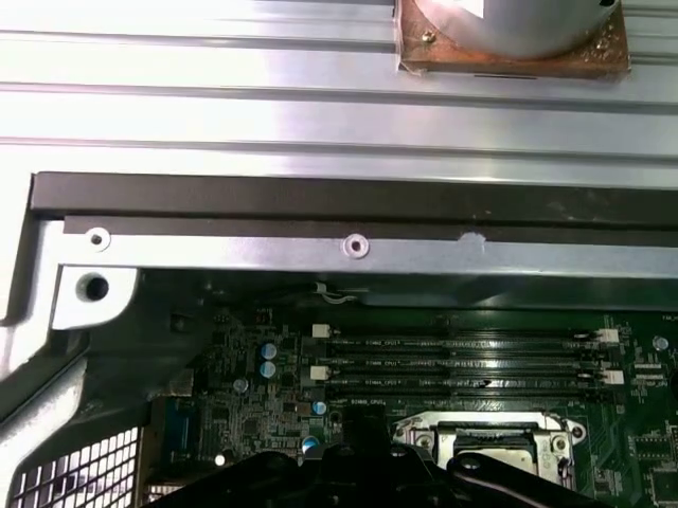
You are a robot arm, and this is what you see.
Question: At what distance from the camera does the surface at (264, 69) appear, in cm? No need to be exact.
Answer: 28 centimeters from the camera.

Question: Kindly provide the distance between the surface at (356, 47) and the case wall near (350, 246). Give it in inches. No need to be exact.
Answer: It's about 10 inches.

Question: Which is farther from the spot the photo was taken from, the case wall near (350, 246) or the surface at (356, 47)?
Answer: I think the surface at (356, 47).

